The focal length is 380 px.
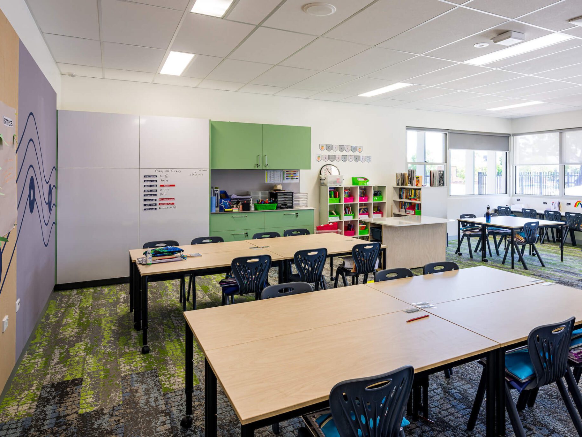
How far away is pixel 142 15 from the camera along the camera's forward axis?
3.58m

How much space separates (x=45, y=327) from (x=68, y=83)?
363cm

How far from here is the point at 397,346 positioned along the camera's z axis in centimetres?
188

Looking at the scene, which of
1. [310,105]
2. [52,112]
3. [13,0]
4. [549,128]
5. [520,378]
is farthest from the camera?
[549,128]

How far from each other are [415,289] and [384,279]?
377 millimetres

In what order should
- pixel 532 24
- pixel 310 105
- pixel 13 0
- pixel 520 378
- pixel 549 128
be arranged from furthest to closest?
pixel 549 128, pixel 310 105, pixel 532 24, pixel 13 0, pixel 520 378

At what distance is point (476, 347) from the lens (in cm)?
187

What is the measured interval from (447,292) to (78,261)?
15.8 ft

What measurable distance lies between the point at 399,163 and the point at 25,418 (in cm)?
790

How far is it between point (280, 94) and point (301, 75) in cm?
135

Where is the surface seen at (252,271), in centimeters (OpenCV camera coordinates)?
(-37, 51, 364)

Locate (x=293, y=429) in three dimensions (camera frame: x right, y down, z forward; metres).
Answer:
(0.02, 1.32, 2.37)

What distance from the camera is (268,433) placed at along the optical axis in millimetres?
2349

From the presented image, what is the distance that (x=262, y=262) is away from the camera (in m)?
3.67

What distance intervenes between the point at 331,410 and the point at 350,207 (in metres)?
6.48

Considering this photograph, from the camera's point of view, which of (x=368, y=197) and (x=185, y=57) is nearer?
(x=185, y=57)

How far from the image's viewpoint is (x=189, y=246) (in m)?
4.38

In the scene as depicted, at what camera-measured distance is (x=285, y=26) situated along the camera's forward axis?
12.6 ft

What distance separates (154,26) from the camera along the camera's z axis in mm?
3849

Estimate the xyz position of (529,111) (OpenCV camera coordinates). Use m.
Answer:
(5.56, -2.49, 8.88)

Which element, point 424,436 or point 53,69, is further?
point 53,69

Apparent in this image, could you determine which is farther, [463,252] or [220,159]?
[463,252]

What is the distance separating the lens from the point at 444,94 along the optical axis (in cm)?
702
